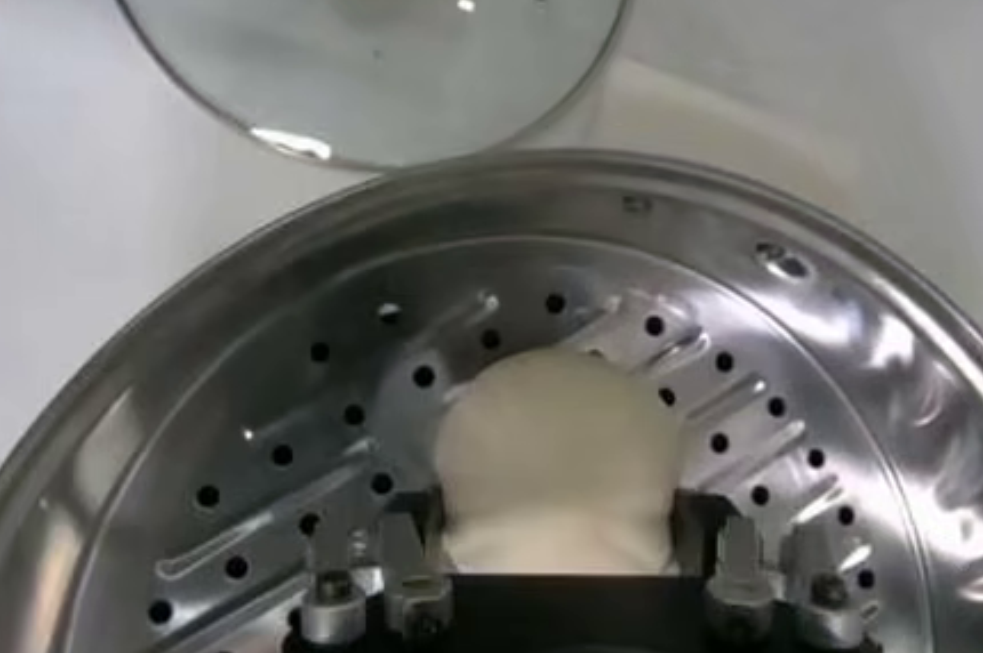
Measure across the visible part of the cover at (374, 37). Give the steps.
Real span ~ 24.8 cm
Endpoints: (140, 37), (613, 37)
Span in pixels = 613 - 140 = 473 px
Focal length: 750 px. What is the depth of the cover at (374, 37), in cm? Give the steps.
Depth = focal length * real span / span in pixels = 750 * 24.8 / 473 = 39.3 cm
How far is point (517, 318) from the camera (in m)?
0.245
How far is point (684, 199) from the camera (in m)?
0.203
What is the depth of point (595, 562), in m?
0.214
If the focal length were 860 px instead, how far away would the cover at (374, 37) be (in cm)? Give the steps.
Depth = focal length * real span / span in pixels = 860 * 24.8 / 473 = 45.1 cm
